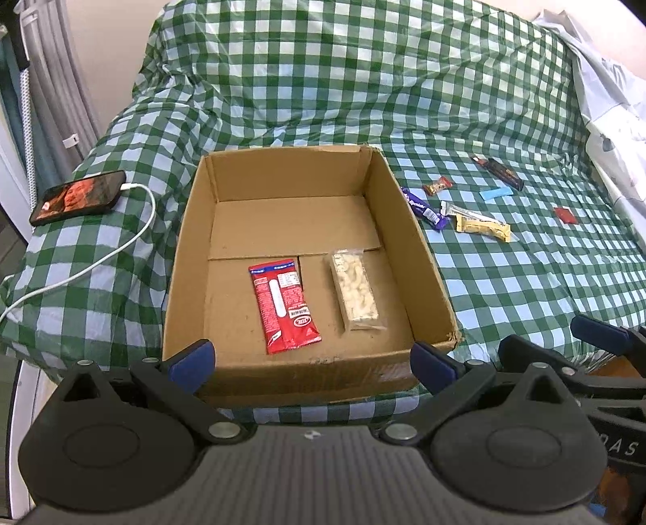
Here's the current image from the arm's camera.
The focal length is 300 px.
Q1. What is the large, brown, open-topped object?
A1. A cardboard box

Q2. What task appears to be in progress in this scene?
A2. Packing snacks into a box

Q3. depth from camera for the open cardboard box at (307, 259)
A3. about 44.6 cm

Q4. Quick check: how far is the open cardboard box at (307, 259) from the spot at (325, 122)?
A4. about 42.6 cm

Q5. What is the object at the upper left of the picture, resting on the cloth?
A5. It is a phone with a white cable plugged into it.

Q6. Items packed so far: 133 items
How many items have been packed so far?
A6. So far, 133 items have been packed.

